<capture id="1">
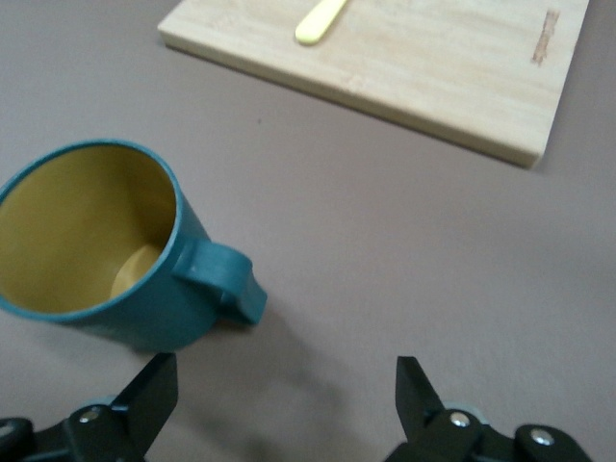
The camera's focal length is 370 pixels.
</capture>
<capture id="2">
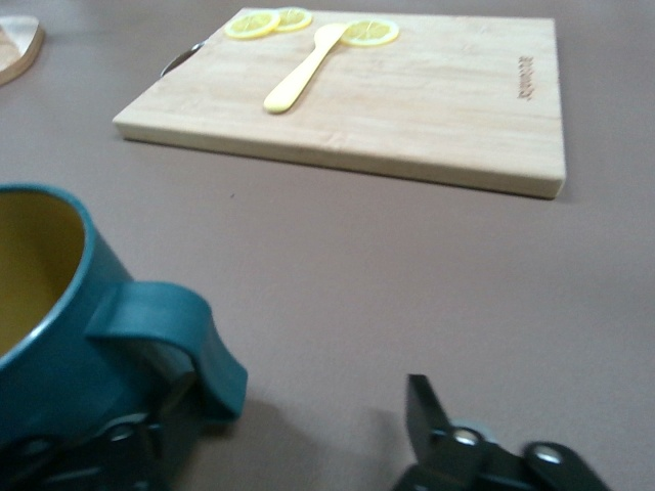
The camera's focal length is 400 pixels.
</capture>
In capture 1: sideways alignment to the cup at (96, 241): 109 millimetres left
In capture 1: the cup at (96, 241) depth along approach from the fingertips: 47 millimetres
